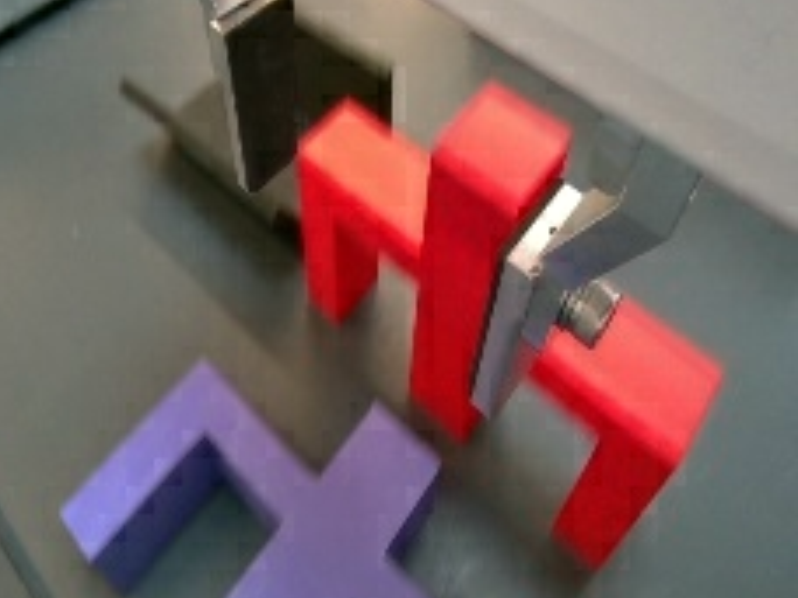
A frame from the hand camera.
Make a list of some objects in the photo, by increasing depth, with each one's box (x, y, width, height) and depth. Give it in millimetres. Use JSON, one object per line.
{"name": "red plastic block", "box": [532, 301, 189, 269], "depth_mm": 163}
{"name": "red plastic block", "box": [298, 84, 272, 357], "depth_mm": 203}
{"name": "black plastic part", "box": [122, 17, 270, 214], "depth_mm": 294}

